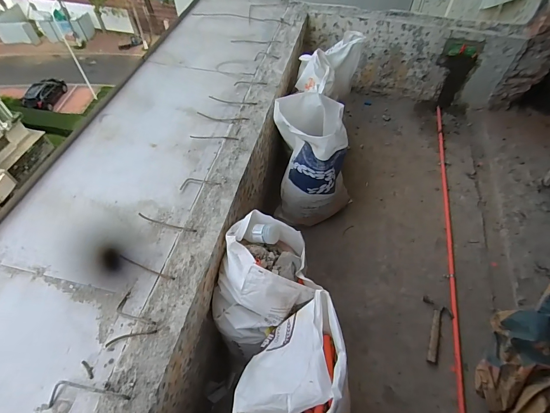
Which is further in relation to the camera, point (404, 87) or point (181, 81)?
point (404, 87)

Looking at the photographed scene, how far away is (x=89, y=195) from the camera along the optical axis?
1.094 meters

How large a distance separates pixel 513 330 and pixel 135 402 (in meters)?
1.293

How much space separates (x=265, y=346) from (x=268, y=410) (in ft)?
0.863

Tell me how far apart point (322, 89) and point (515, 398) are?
134.1 cm

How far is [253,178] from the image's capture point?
1311 mm

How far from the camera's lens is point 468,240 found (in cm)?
153.9

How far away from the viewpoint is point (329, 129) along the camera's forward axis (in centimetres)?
127.6

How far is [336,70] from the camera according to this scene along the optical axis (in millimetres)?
1443

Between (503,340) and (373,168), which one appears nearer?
(503,340)

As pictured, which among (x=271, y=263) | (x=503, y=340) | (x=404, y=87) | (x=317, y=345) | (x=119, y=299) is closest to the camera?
(x=317, y=345)

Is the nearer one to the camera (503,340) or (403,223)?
(503,340)

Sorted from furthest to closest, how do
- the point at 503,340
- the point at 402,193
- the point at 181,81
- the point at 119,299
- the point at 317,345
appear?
the point at 402,193 → the point at 181,81 → the point at 503,340 → the point at 119,299 → the point at 317,345

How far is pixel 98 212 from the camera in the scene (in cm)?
105.0

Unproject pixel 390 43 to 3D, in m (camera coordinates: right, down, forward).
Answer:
(0.690, -0.971, 1.853)

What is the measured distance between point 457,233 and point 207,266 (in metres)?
1.292

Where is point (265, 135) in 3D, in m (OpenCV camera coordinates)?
(-0.044, -0.312, 1.364)

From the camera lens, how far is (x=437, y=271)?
1490 mm

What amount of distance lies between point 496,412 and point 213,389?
1007mm

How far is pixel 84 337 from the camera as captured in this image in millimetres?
816

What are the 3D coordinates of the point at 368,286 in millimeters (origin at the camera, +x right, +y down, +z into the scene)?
(434, 368, 1442)

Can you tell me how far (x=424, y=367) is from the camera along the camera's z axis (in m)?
1.258

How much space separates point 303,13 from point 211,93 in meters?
0.874
